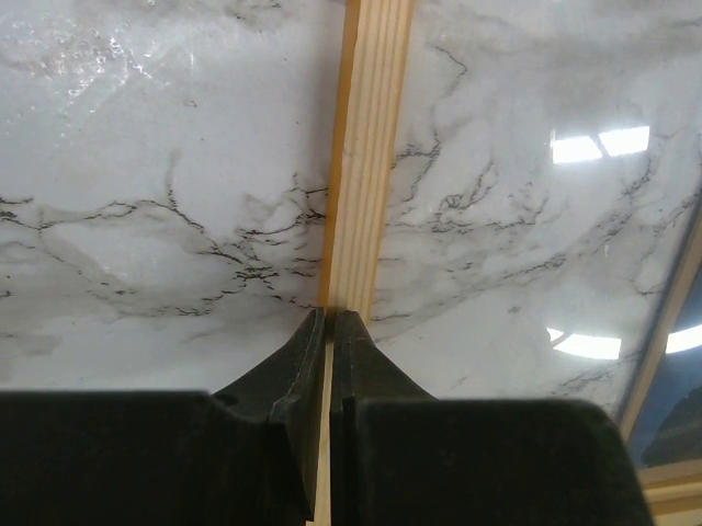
Counting only the direction the gripper points, the pane seen at (666, 437) is ahead of the jaw tips by 0.006 metres.
The pane seen at (666, 437) is positioned to the gripper's right.
